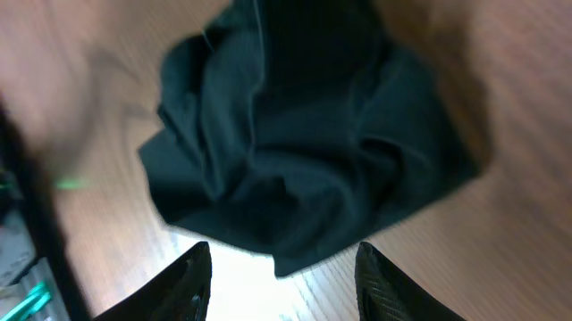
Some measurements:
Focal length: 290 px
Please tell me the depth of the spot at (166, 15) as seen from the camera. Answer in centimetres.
Its depth is about 30.5 centimetres.
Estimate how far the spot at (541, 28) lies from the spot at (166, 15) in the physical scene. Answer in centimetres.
About 32.0 centimetres, straight-line.
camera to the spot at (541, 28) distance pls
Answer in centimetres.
I'd estimate 18.5 centimetres.
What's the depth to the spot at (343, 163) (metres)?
I'd say 0.171 metres.
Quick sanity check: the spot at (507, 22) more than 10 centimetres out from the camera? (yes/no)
yes
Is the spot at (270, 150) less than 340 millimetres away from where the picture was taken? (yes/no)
yes
